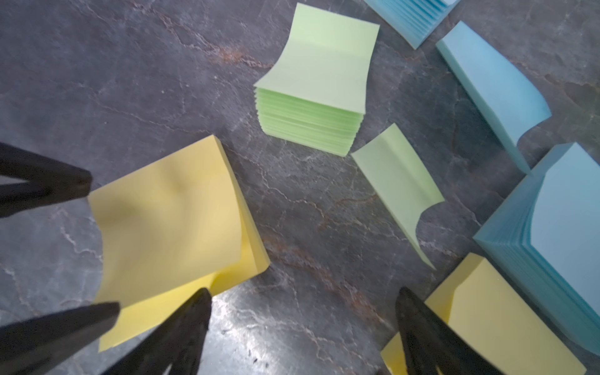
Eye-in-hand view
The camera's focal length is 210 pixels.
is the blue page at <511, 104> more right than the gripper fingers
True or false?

true

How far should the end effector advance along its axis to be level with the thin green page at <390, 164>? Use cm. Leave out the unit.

5.7

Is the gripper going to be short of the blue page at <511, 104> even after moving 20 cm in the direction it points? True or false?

false

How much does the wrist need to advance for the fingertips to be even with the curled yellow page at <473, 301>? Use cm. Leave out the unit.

1.1

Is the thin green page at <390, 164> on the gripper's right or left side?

right

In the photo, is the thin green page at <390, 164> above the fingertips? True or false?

true

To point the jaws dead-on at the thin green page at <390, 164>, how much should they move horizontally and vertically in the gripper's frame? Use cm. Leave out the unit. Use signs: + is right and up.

5.3, 3.9

